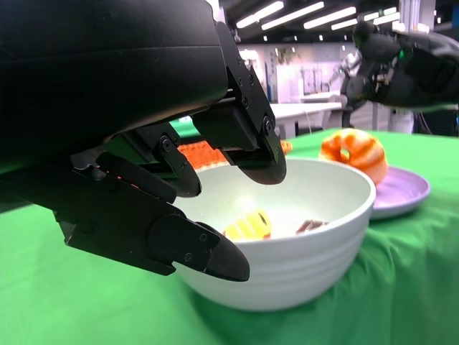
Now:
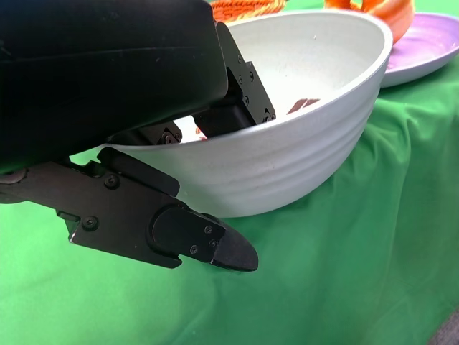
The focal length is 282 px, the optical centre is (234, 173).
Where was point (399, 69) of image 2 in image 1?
[380, 206]
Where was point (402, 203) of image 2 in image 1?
[393, 322]
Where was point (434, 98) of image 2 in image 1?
[410, 233]
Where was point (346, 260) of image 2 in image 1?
out of view
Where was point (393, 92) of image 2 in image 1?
[377, 223]
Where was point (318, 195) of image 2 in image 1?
[321, 303]
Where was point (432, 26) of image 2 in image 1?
[402, 177]
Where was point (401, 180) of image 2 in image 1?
[389, 298]
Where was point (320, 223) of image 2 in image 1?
[324, 327]
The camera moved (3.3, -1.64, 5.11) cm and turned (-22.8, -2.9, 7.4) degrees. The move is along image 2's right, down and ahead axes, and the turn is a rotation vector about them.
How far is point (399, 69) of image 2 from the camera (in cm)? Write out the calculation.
Same point in image 1: (380, 206)
Lens distortion: small
Corrected for the turn = (380, 206) rotated by (22.8, 2.9, -7.4) degrees = (402, 69)
Disparity in x = 402 - 399 = 3 px, too small to triangulate
Depth by eye ≈ 25.9 cm
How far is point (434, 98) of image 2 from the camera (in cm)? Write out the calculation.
Same point in image 1: (410, 233)
Lens distortion: small
Corrected for the turn = (410, 233) rotated by (22.8, 2.9, -7.4) degrees = (432, 94)
Disparity in y = 94 - 98 = -4 px, too small to triangulate
Depth by eye ≈ 25.4 cm
